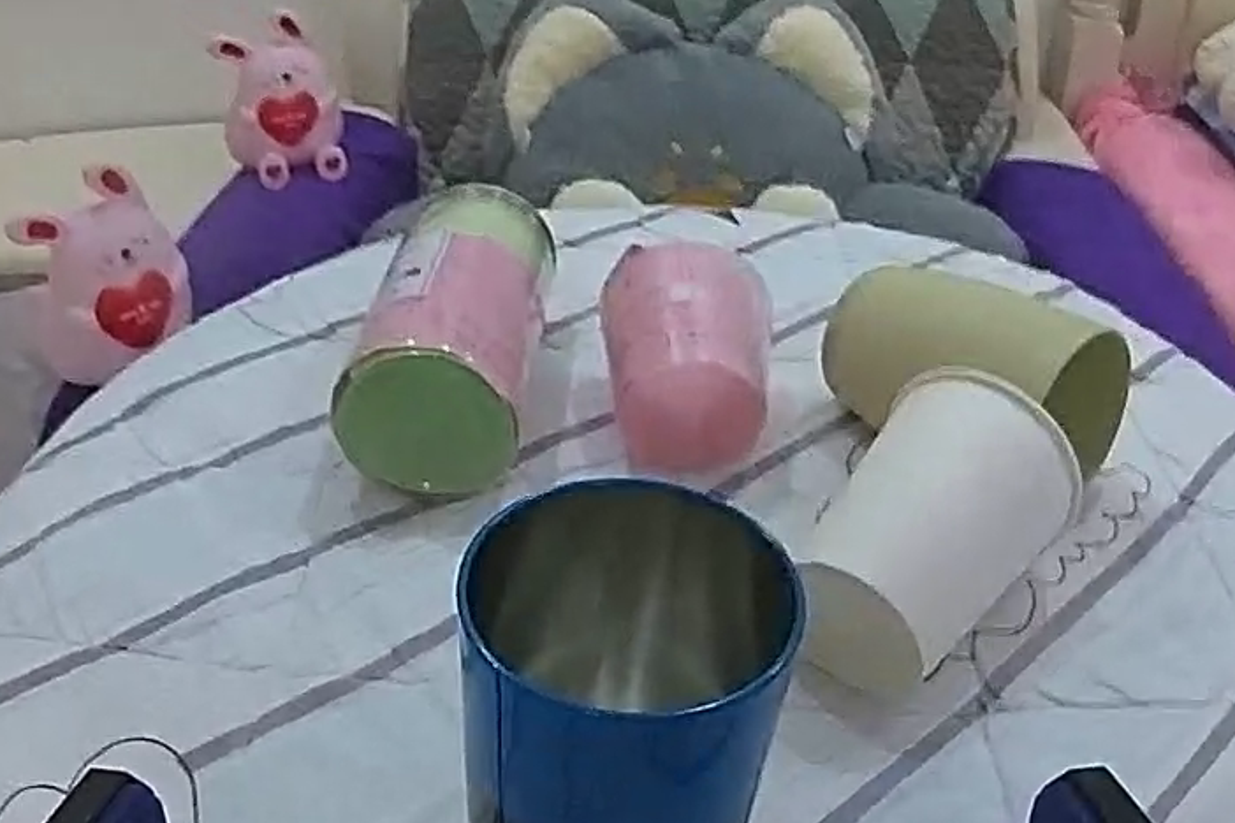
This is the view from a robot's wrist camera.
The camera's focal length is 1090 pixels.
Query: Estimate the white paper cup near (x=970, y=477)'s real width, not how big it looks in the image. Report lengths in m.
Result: Around 0.06 m
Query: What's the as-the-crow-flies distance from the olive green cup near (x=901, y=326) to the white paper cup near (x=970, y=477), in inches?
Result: Around 4 in
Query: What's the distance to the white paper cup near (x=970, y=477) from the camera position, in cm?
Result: Around 30 cm
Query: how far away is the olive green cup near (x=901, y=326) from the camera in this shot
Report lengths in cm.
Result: Around 38 cm
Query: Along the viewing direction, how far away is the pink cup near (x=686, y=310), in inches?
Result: Around 15 in
